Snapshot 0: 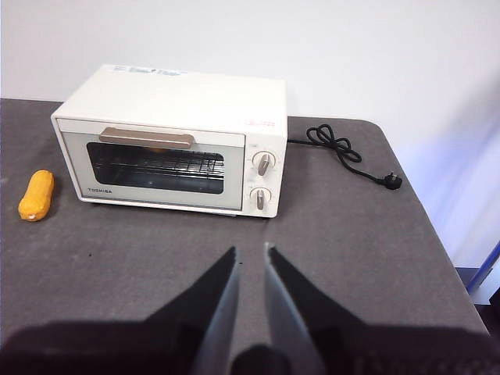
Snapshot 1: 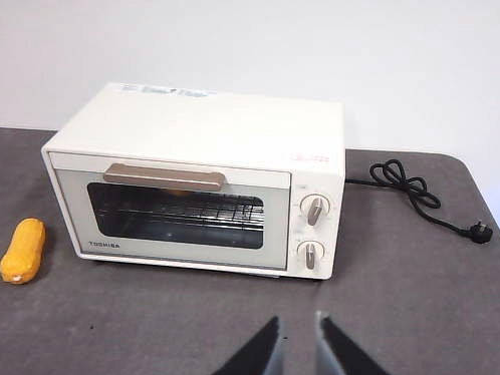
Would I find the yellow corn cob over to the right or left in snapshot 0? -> left
